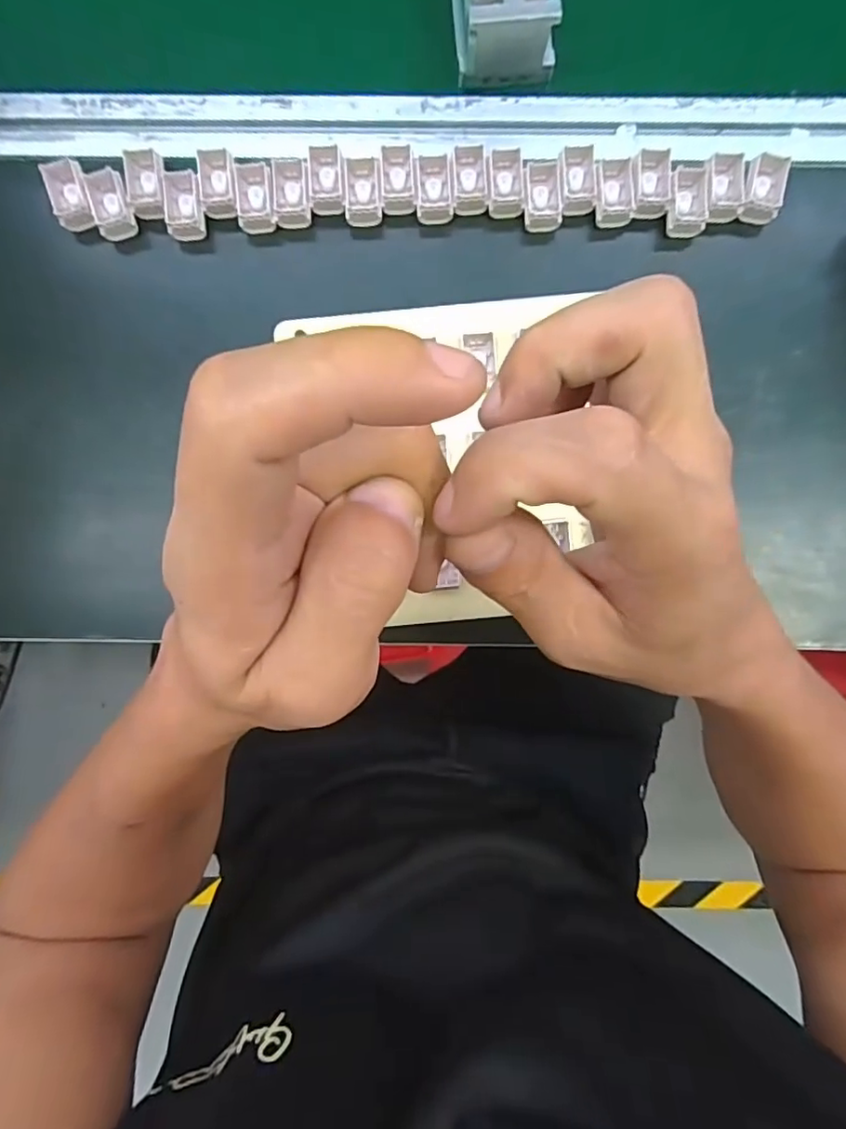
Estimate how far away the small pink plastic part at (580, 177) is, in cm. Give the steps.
Opposite edges: (578, 146), (580, 216)
Physical size ≈ 4.2 cm
Size in the image = √((580 - 578)² + (216 - 146)²) = 70 px
Focal length ≈ 570 px
Depth = focal length · physical size / size in the image = 570 · 4.2 / 70 = 34.2 cm
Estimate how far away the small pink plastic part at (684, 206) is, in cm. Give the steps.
Opposite edges: (686, 165), (686, 239)
Physical size ≈ 4.4 cm
Size in the image = 239 - 165 = 74 px
Depth = focal length · physical size / size in the image = 570 · 4.4 / 74 = 33.9 cm
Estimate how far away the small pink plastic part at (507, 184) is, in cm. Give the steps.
Opposite edges: (505, 149), (505, 219)
Physical size ≈ 4.2 cm
Size in the image = 219 - 149 = 70 px
Depth = focal length · physical size / size in the image = 570 · 4.2 / 70 = 34.2 cm
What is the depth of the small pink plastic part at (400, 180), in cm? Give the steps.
Opposite edges: (396, 146), (399, 216)
Physical size ≈ 4.2 cm
Size in the image = √((399 - 396)² + (216 - 146)²) = 70 px
Depth = focal length · physical size / size in the image = 570 · 4.2 / 70 = 34.2 cm
